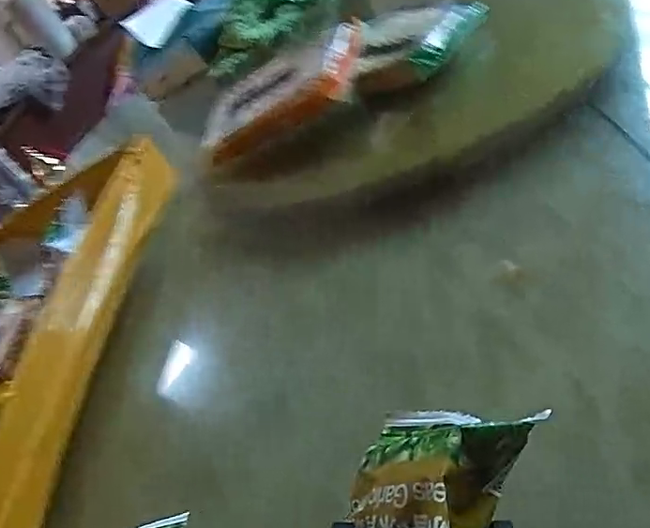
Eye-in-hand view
**Work out how far the surface at (395,397) is from the camera's viewpoint. Reply in plain English.**
Roughly 21.8 cm.

**For my depth test, please say which of the surface at (504,344) and the surface at (608,49) is the farther object. Reply in plain English.**
The surface at (608,49) is further.

**Is it the surface at (517,255) or the surface at (489,488) that's farther from the camera? Reply in plain English.**
The surface at (517,255) is the more distant one.

**Can you tell how far the surface at (557,300) is from the camera? Reply in plain English.**
The depth is 20.7 cm.

